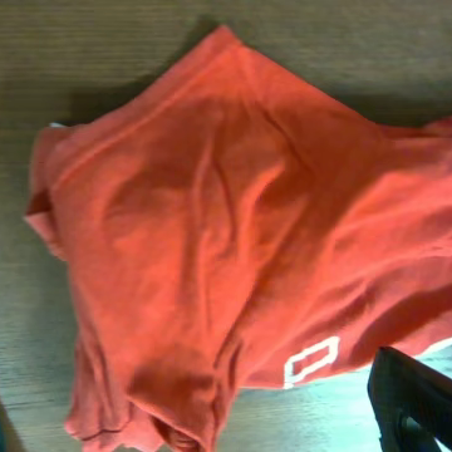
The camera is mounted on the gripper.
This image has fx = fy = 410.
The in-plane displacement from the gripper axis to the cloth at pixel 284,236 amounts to 0.060 m right and 0.030 m down.
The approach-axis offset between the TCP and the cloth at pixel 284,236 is 0.126 m.
